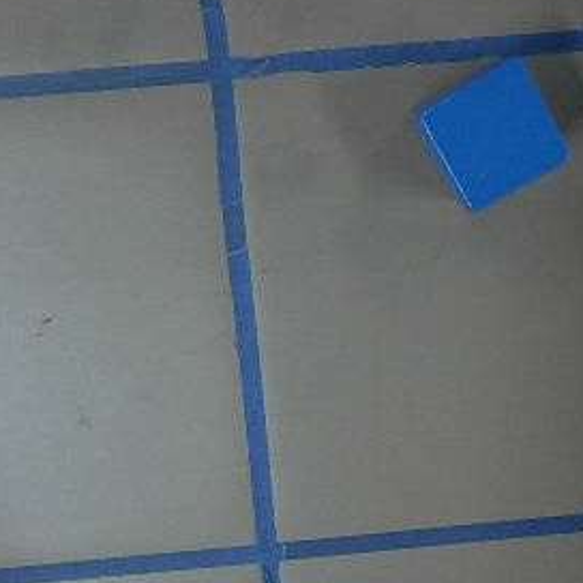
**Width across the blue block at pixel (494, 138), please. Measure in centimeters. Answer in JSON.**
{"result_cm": 4.9}

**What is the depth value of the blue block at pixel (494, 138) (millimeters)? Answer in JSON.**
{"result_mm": 421}

